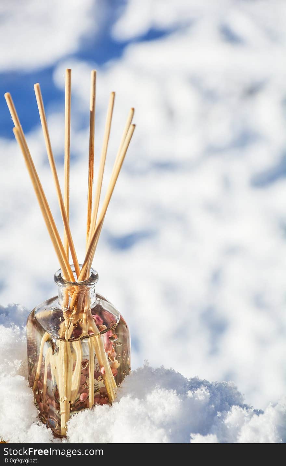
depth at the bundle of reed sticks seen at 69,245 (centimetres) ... 41.6
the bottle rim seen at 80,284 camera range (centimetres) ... 40.3
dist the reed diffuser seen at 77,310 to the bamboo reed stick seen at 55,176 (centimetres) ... 8.2
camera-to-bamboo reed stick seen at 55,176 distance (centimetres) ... 39.9
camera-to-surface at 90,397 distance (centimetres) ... 41.9
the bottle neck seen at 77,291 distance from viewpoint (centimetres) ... 40.6
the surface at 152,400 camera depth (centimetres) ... 42.8
